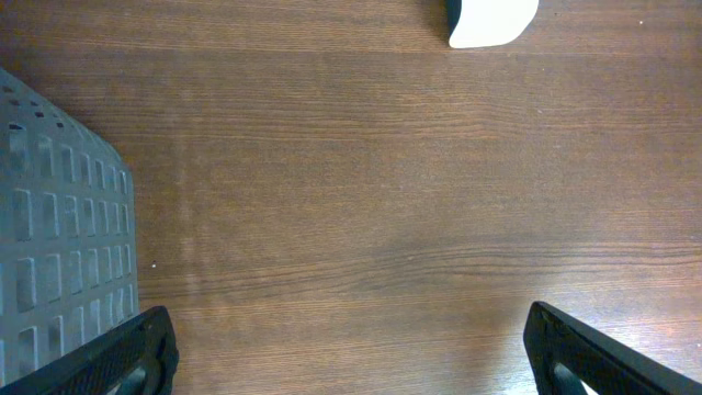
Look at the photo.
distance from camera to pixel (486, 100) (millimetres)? 434 millimetres
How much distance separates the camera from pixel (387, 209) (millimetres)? 407 millimetres
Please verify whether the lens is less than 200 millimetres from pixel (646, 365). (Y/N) Y
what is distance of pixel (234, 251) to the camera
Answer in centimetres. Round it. 38 centimetres
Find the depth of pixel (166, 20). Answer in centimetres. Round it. 39 centimetres
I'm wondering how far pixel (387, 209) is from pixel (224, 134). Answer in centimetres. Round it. 20 centimetres
